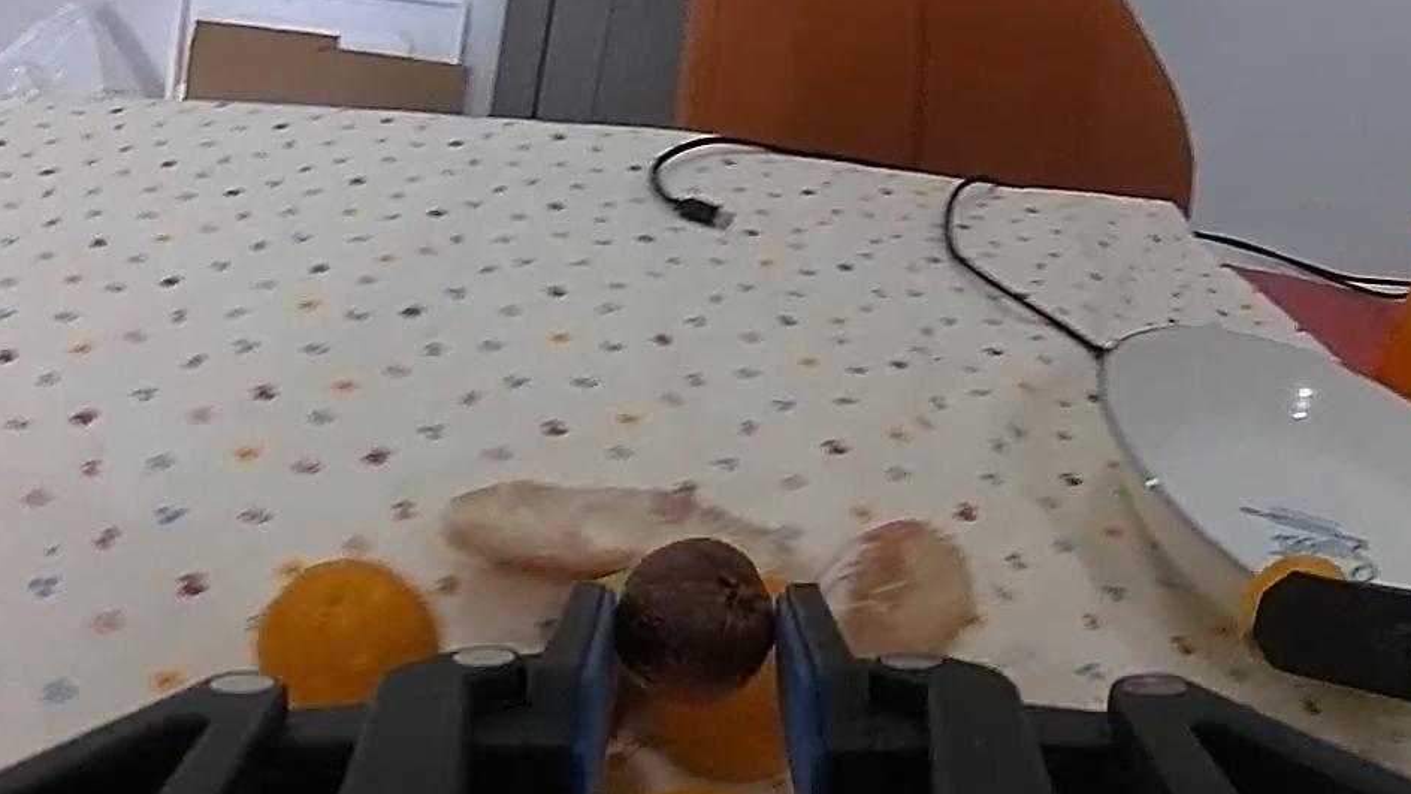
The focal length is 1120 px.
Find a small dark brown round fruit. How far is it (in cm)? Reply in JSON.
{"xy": [692, 619], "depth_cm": 13.8}
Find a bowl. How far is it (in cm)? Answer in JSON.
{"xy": [1256, 452], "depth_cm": 39.5}
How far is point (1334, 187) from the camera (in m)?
1.158
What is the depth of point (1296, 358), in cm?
41.7
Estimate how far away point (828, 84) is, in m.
0.712
